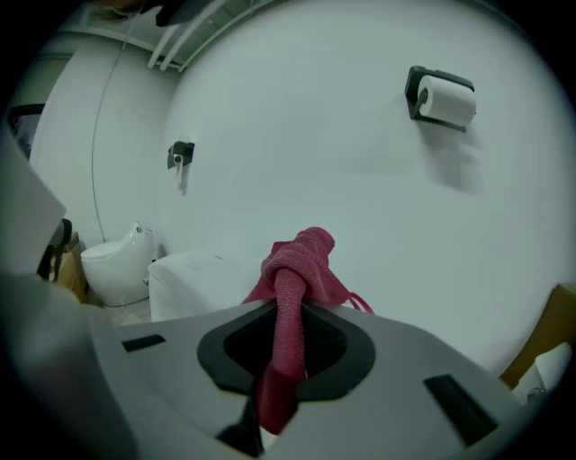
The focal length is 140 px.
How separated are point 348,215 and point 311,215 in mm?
94

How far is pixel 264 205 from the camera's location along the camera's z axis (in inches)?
16.58

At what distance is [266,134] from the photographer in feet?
1.278

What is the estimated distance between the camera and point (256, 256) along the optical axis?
18.00 inches

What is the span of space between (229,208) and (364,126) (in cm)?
51.4

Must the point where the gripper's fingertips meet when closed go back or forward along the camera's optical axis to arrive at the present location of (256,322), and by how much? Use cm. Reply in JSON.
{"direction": "back", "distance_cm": 3.5}

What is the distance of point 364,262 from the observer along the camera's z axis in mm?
300

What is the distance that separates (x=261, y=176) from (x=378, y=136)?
0.348 metres

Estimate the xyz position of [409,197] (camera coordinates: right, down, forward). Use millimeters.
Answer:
(267, -76, 239)

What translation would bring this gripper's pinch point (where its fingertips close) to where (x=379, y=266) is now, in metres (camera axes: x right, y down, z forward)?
(0.220, 0.030, 0.178)

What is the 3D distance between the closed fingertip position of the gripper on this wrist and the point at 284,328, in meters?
0.027

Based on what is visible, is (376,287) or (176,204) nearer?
(376,287)

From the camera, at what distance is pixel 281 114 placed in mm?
357

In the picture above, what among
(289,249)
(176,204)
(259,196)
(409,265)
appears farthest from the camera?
(176,204)

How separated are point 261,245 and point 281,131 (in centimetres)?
37.1

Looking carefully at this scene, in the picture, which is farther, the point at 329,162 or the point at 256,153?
the point at 256,153

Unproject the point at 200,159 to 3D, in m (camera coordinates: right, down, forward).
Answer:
(-0.460, -0.371, 0.579)

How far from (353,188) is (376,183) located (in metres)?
0.055

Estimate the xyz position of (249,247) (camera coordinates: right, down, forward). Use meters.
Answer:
(-0.141, 0.057, 0.469)

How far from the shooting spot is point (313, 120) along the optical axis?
0.317m

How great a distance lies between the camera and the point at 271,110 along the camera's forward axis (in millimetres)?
371

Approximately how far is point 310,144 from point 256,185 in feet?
0.681

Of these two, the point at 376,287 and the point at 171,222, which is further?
the point at 171,222

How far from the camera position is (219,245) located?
55.9cm

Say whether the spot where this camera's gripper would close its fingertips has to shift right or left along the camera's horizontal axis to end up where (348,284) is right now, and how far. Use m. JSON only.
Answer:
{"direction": "right", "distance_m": 0.159}

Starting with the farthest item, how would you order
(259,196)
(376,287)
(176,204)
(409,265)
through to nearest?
(176,204)
(259,196)
(376,287)
(409,265)

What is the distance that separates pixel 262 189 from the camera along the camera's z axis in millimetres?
419
